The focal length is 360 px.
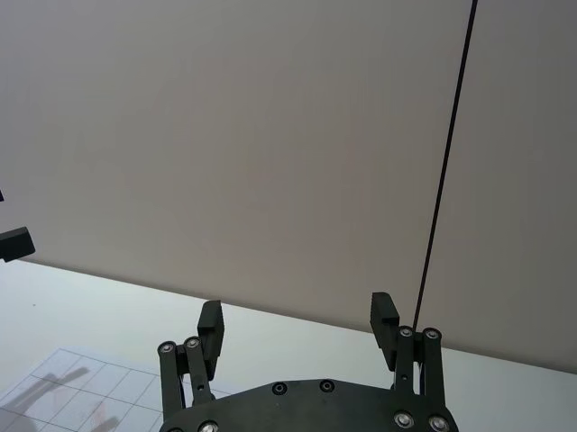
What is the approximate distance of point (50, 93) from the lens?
47.2 centimetres

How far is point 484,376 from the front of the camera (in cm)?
38.4

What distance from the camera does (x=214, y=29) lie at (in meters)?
0.38

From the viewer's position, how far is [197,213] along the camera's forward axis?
0.47 m

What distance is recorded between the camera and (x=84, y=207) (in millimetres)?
534

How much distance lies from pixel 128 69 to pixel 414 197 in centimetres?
36.6

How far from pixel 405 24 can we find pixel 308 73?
99 millimetres

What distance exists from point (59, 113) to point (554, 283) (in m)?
0.63

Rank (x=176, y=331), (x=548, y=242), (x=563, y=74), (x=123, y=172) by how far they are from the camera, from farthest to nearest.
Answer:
(x=123, y=172) → (x=176, y=331) → (x=548, y=242) → (x=563, y=74)

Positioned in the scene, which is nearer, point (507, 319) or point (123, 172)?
point (507, 319)

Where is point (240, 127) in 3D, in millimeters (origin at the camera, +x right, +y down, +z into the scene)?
(-55, -102, 407)

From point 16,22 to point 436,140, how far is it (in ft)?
1.73

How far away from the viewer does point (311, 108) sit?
1.227 feet

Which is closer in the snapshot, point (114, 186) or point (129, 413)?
point (129, 413)

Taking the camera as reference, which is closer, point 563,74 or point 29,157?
point 563,74

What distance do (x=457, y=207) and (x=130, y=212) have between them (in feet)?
1.40

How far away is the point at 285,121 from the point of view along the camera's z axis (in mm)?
388

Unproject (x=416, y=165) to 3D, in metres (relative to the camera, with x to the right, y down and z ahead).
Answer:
(0.130, -0.052, 0.360)

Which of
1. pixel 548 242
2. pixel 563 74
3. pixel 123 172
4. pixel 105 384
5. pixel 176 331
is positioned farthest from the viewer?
pixel 123 172

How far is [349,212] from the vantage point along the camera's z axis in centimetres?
40.2

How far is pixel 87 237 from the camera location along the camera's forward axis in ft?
1.81

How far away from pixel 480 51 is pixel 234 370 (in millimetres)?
400

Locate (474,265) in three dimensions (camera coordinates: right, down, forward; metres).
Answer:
(0.199, 0.053, 0.377)
